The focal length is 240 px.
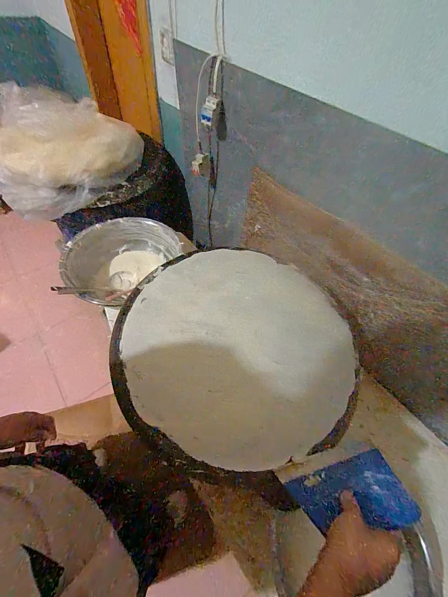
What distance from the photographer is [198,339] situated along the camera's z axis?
0.544 m

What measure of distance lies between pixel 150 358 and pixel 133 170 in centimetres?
82.5

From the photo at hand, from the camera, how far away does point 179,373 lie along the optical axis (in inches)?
20.01

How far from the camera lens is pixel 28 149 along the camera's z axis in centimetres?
90.7

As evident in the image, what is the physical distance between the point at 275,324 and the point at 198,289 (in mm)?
213

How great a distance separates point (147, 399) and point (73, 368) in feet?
3.742

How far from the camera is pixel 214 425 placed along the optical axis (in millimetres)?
462

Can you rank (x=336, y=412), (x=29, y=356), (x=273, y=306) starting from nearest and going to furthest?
(x=336, y=412) < (x=273, y=306) < (x=29, y=356)

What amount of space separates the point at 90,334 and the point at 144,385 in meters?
1.261

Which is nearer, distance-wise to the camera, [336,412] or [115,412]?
[336,412]

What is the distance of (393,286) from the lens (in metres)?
0.643

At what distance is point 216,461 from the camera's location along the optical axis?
1.396ft

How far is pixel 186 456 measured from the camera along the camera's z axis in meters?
0.428

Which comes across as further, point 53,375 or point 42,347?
point 42,347

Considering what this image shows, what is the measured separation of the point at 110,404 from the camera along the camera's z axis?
4.095 feet

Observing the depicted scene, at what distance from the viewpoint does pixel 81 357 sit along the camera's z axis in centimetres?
141.9

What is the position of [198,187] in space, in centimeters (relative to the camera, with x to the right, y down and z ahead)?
(-10.9, -48.3, 103.8)

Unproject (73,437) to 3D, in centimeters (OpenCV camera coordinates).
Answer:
(-68.2, 62.7, 111.7)

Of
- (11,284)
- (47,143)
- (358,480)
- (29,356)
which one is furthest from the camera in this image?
(11,284)

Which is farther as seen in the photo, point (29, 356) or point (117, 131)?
point (29, 356)

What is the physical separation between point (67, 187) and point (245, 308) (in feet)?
2.737

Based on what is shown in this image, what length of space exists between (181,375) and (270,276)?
329mm

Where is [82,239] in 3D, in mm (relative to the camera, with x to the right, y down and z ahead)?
(-574, -242, 978)
